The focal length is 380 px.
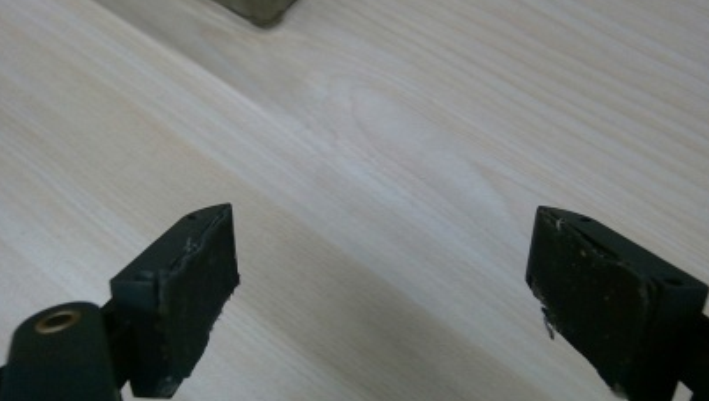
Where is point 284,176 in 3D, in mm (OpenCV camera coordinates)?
(-32, -11, 175)

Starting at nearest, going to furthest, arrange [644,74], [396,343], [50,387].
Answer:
[50,387] → [396,343] → [644,74]

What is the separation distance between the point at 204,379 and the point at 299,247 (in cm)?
6.3

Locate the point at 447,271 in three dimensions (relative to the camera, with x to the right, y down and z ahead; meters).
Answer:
(0.040, 0.030, 0.164)

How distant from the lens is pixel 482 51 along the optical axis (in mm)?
201

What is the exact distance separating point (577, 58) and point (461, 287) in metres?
0.139

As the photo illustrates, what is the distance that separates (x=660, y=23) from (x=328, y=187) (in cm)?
20.5

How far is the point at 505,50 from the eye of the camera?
7.96 inches

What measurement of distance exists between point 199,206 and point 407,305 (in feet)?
0.328

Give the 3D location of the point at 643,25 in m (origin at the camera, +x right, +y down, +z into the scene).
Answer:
(0.158, -0.096, 0.211)

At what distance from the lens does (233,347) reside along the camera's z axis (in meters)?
0.151

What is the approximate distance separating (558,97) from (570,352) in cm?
12.1

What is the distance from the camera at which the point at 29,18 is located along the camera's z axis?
19.8 cm

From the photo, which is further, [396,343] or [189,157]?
[189,157]

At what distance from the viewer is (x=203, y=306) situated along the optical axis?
0.076m

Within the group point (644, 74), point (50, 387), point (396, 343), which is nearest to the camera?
point (50, 387)

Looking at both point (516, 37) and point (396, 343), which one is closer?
point (396, 343)

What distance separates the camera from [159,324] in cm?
6.3

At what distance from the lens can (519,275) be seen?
0.165 meters

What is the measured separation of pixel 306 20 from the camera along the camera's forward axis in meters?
0.203

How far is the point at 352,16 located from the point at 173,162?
0.120m

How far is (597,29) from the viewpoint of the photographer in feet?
0.687

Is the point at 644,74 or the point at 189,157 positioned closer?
the point at 189,157
